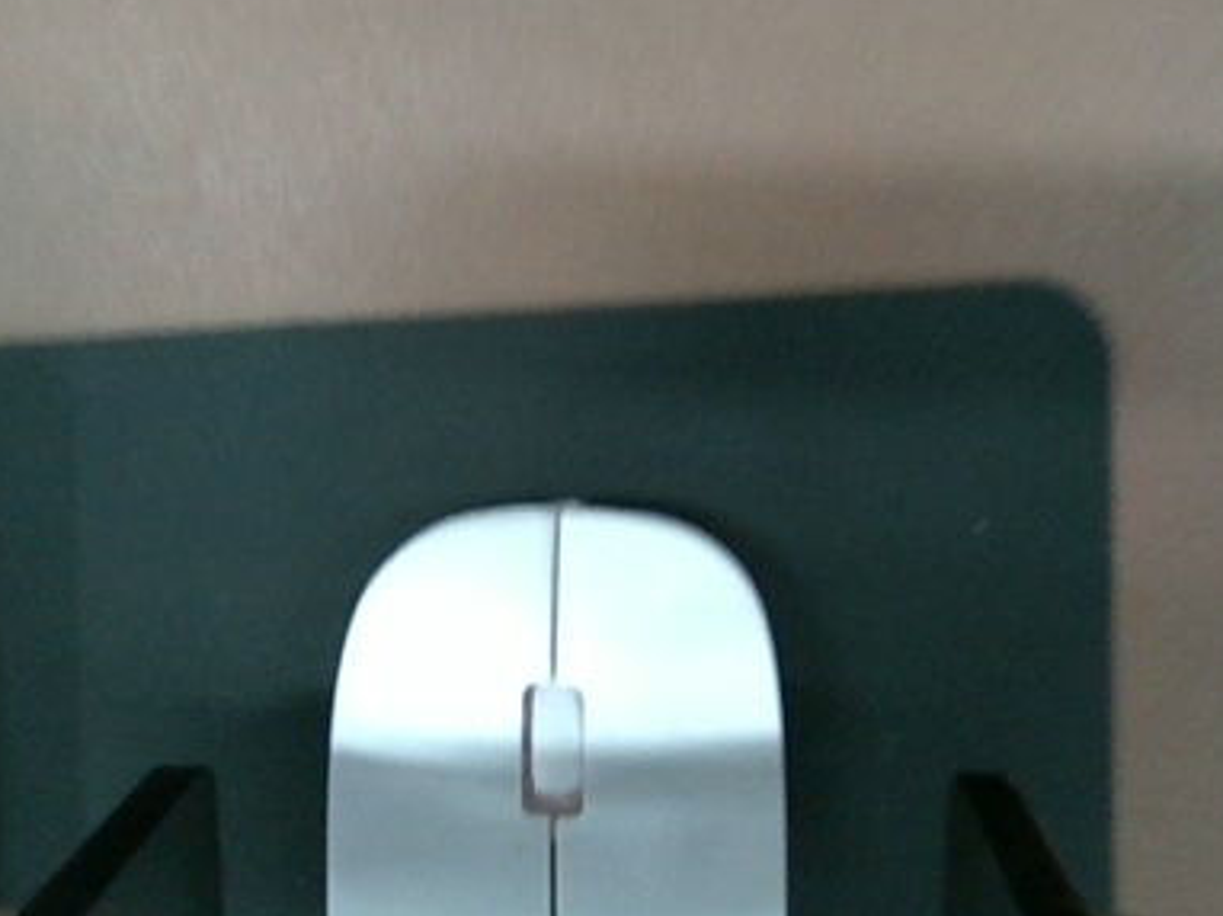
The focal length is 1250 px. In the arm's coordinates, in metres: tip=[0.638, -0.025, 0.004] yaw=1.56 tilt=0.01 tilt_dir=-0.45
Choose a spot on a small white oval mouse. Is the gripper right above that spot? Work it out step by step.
Small white oval mouse: at (555, 719)
Where the gripper would land: (582, 841)
Error right in the picture ~ -0.002 m
Error up in the picture ~ 0.020 m
Picture right, in the arm's axes = (cos(yaw), sin(yaw)) = (cos(1.56), sin(1.56)) = (0.011, 1.000)
Picture up, in the arm's axes = (-sin(yaw), cos(yaw)) = (-1.000, 0.011)
Move = error right * picture right + error up * picture up = -0.002 * (0.011, 1.000) + 0.020 * (-1.000, 0.011) = (-0.020, -0.002) m
Target = tip + move = (0.638, -0.025) + (-0.020, -0.002) = (0.618, -0.027) m
Length of the move = sqrt((-0.020)**2 + (-0.002)**2) = 0.02010 m
Lined up (within 0.02 m)? 0.02010 >= 0.02, so no
